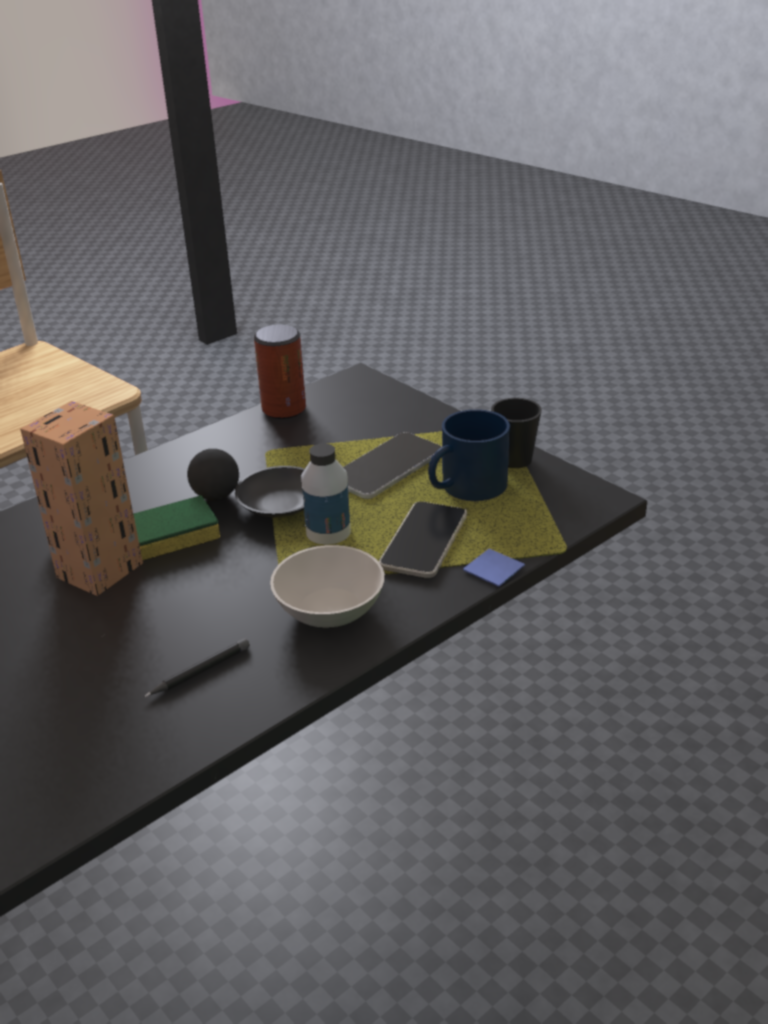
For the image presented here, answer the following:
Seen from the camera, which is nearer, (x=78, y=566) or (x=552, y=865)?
(x=78, y=566)

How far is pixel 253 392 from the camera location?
326.9cm

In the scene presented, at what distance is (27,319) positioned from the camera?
2.46 meters

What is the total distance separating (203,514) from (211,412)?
1.86m

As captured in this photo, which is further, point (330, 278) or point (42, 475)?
point (330, 278)

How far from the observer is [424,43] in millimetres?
5179

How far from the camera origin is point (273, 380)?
157.4 centimetres

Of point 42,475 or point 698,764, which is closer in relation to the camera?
point 42,475

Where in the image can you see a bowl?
(272,491)

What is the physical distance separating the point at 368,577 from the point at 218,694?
0.726 feet

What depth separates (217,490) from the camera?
1.40m

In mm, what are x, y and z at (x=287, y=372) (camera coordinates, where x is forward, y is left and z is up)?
(1569, 136, 197)

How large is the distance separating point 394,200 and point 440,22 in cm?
100.6

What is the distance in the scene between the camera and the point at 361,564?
1.25 m

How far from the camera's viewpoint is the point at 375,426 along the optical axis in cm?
158.3

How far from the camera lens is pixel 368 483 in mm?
1436

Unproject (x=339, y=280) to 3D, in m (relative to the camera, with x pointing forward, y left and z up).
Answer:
(3.974, 0.159, 0.829)

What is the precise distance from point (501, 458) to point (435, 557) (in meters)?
0.17

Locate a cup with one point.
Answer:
[520, 428]
